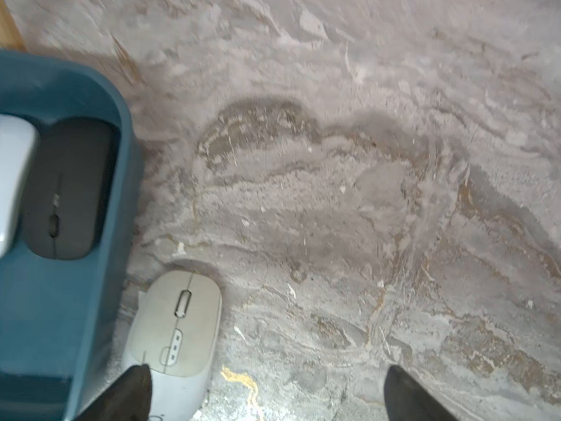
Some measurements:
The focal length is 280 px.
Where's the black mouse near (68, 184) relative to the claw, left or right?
Left.
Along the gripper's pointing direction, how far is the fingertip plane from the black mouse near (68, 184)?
Around 0.143 m.
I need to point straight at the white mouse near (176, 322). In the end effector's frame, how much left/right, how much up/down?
Left by 0.067 m / down by 0.061 m.
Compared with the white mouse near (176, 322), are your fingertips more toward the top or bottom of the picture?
Bottom.
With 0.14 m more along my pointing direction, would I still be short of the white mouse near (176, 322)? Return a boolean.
False
